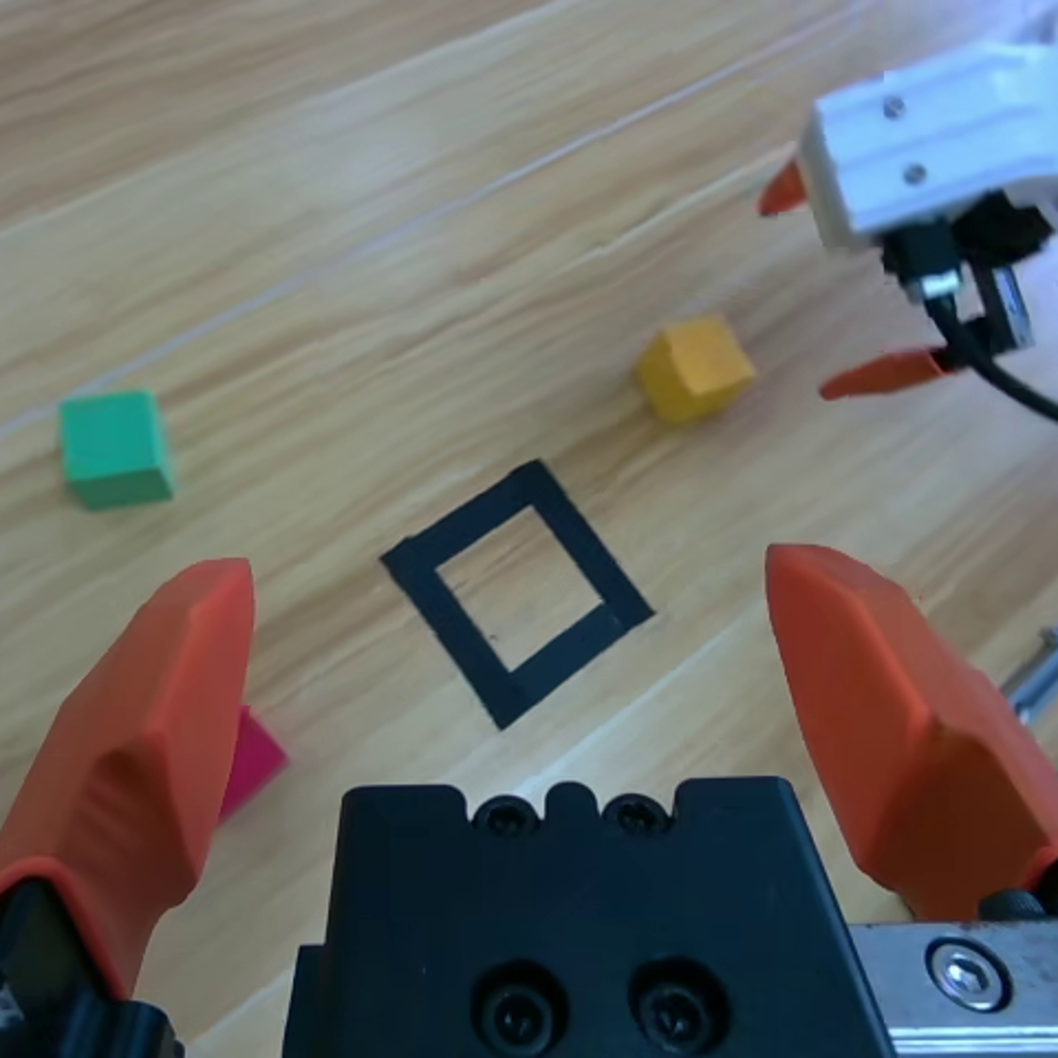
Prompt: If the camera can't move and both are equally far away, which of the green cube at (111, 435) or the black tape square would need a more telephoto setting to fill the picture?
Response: the green cube

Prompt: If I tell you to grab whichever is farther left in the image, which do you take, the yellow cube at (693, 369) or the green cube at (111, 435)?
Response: the green cube

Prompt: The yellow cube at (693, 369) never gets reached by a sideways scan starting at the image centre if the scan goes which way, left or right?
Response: left

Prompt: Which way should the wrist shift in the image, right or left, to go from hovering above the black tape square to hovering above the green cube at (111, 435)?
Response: left

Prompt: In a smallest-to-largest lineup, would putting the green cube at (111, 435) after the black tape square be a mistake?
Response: yes

